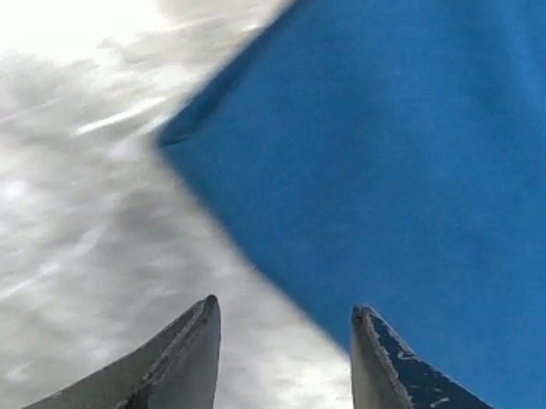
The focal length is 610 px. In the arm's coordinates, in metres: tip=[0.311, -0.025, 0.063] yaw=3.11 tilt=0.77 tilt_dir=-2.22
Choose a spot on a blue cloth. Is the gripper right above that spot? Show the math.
Blue cloth: pixel (517, 125)
Where the gripper would land: (211, 262)
Error right in the image ≈ 0.122 m
Error up in the image ≈ 0.039 m
Image right, in the arm's axes = (cos(yaw), sin(yaw)) = (cos(3.11), sin(3.11)) = (-1.000, 0.032)
Image up, in the arm's axes = (-sin(yaw), cos(yaw)) = (-0.032, -1.000)
Move = error right * image right + error up * image up = 0.122 * (-1.000, 0.032) + 0.039 * (-0.032, -1.000) = (-0.123, -0.035) m
Target = tip + move = (0.311, -0.025) + (-0.123, -0.035) = (0.188, -0.060) m
Length of the move = sqrt((-0.123)^2 + (-0.035)^2) = 0.128 m
Lined up (within 0.02 m)? 0.128 >= 0.02, so no
